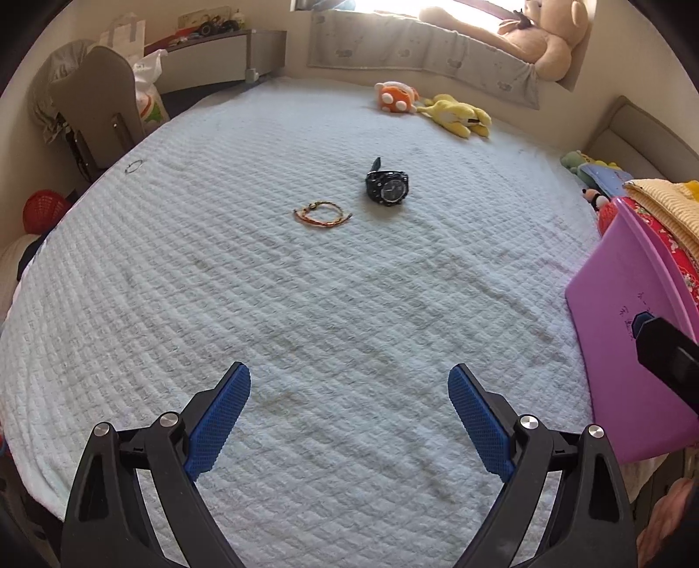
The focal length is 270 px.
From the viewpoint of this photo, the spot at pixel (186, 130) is 50.1 cm away.
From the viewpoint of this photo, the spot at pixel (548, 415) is 22.0 cm away.
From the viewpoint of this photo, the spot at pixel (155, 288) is 25.2 cm away.
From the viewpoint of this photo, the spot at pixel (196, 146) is 45.2 cm away.
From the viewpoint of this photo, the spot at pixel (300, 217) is 34.1 cm away.
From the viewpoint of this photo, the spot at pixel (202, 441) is 6.5 cm away.
